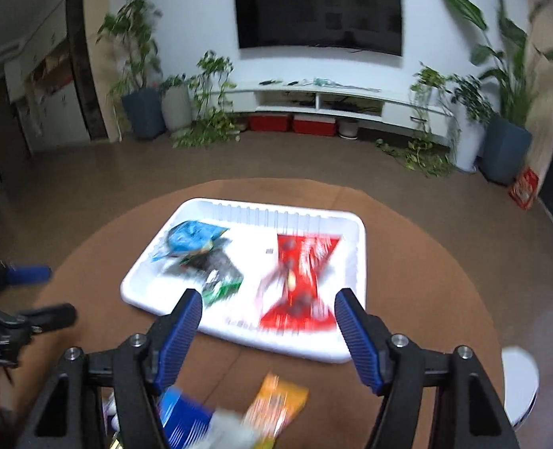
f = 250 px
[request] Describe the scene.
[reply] A round brown table holds a shallow white bin with a few colorful packets in it, and more packets lie in the foreground near black and blue gripper fingers. Behind the table is a living area with a wall-mounted screen above a low white console. Leafy potted plants stand on both sides of the console.
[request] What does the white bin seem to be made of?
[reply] It seems to be made of plastic.
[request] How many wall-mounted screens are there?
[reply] There is one wall-mounted screen.
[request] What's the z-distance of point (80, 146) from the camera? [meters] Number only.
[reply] 2.26
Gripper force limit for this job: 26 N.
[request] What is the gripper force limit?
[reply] 26 N
